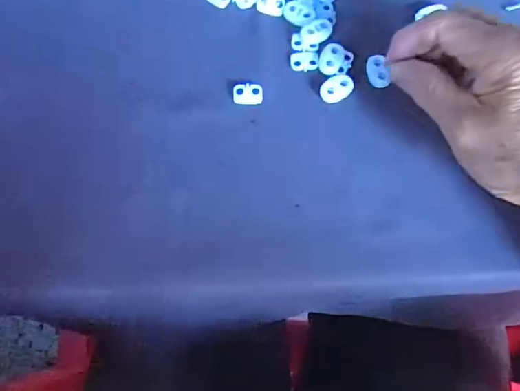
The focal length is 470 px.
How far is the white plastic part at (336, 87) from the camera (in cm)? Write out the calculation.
Opposite edges: (319, 88), (353, 88)
Real span ≈ 2.2 cm
Span in the image = 353 − 319 = 34 px
Depth = focal length × real span ÷ span in the image = 470 × 2.2 ÷ 34 = 30.4 cm
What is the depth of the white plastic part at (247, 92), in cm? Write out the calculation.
Opposite edges: (232, 94), (263, 94)
Real span ≈ 2.0 cm
Span in the image = 263 − 232 = 31 px
Depth = focal length × real span ÷ span in the image = 470 × 2.0 ÷ 31 = 30.3 cm
